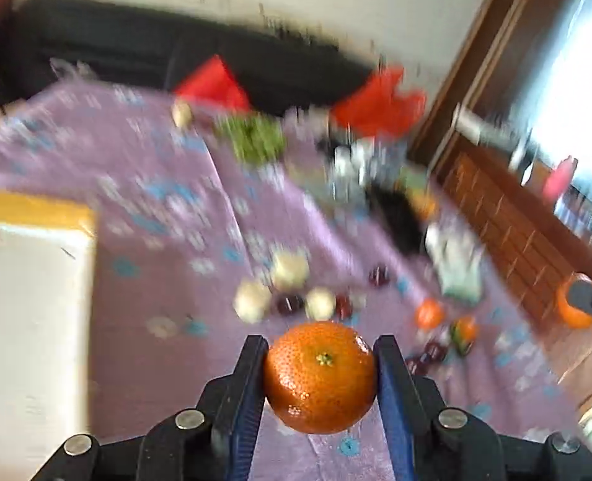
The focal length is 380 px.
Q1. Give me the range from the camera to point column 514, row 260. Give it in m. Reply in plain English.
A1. Point column 514, row 260 sits 1.119 metres from the camera.

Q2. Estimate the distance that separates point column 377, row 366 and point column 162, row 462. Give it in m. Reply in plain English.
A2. As the crow flies, point column 377, row 366 to point column 162, row 462 is 0.065 metres.

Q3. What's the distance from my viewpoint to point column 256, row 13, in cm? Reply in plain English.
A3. The distance between the lens and point column 256, row 13 is 156.3 centimetres.

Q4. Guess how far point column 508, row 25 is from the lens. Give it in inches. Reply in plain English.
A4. The depth of point column 508, row 25 is 50.9 inches.

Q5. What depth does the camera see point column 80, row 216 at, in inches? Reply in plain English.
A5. Seen from the camera, point column 80, row 216 lies at a depth of 13.5 inches.

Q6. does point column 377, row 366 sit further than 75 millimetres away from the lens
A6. Yes

